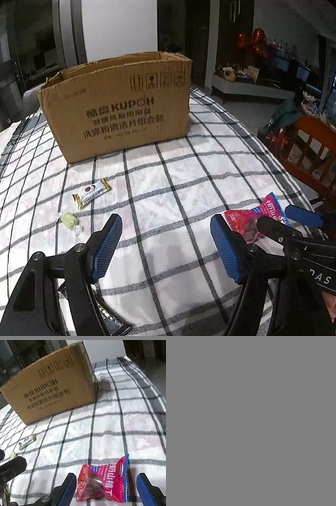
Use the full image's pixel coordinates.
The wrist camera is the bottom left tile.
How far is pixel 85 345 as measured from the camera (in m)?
1.190

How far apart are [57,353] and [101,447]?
0.203 m

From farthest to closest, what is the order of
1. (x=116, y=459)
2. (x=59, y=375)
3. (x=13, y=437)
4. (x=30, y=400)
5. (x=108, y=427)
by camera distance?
(x=13, y=437), (x=30, y=400), (x=59, y=375), (x=108, y=427), (x=116, y=459)

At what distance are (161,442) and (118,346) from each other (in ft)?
4.477

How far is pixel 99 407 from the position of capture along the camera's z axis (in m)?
0.277

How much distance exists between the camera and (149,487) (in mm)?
71

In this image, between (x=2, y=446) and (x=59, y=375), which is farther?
(x=2, y=446)

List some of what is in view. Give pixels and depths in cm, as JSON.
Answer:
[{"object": "red pouch", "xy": [105, 481], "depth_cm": 11.3}]

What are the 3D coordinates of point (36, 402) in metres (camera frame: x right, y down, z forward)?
(-0.125, -0.056, 0.306)

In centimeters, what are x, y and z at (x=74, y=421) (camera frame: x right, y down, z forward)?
(-2.0, -0.4, 27.5)

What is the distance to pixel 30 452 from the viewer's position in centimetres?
26.1

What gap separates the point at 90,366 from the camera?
313 millimetres

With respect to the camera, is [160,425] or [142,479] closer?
[142,479]

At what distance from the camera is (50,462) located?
214mm

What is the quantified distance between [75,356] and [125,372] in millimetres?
233

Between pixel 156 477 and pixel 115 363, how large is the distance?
524 mm

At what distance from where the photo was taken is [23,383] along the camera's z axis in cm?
26.6

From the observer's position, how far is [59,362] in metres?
0.232
